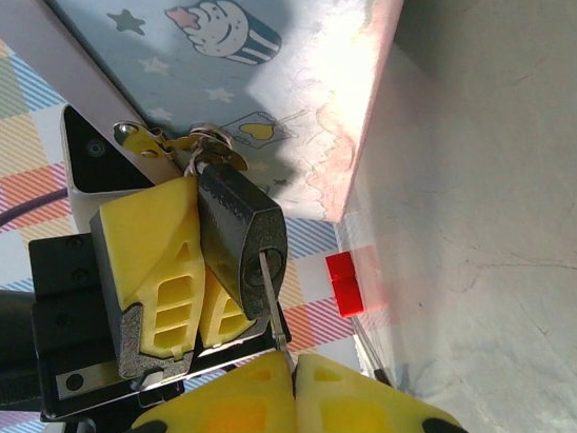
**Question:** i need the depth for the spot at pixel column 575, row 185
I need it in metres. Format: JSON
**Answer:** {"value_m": 0.103}

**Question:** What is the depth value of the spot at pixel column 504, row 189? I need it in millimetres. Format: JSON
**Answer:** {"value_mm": 135}

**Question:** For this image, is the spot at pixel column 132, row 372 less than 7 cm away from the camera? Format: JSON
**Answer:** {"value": false}

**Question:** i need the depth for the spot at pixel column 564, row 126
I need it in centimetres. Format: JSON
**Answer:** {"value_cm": 10.1}

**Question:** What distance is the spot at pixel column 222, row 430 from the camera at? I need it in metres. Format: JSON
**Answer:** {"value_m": 0.066}

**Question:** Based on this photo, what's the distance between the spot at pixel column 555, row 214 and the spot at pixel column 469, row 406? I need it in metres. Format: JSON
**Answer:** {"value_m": 0.156}

